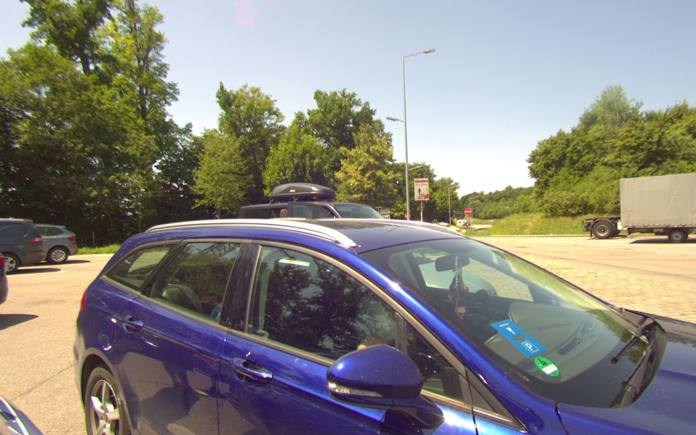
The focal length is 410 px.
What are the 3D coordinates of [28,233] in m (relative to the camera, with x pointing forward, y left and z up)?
(13.00, 10.20, -0.51)

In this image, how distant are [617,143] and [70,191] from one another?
44811 mm

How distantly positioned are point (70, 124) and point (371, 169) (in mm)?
18769

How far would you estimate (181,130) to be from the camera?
43.6m

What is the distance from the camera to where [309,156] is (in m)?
35.6

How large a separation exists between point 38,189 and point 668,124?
55272mm

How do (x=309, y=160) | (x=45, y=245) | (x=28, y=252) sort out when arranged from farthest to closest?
(x=309, y=160), (x=45, y=245), (x=28, y=252)

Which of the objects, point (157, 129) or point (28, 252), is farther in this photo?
point (157, 129)

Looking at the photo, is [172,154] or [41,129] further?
[172,154]

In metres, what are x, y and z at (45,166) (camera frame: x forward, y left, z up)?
(26.57, 19.70, 3.20)

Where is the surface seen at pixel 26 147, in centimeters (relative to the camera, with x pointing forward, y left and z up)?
(2503, 1975, 414)

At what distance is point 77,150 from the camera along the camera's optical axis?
80.3ft

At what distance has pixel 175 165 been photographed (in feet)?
136

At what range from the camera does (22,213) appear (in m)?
24.9

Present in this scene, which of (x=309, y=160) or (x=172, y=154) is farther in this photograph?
(x=172, y=154)

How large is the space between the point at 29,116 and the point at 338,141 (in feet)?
161

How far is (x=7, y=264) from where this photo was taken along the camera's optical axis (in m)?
6.58

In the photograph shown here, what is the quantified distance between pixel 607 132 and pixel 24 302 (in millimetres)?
50733

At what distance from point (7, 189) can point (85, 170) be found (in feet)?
14.9

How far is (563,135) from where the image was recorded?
1959 inches

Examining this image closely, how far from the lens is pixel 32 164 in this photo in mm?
23877

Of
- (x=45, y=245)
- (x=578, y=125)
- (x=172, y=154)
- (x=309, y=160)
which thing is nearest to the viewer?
(x=45, y=245)

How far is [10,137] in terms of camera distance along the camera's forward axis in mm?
26289
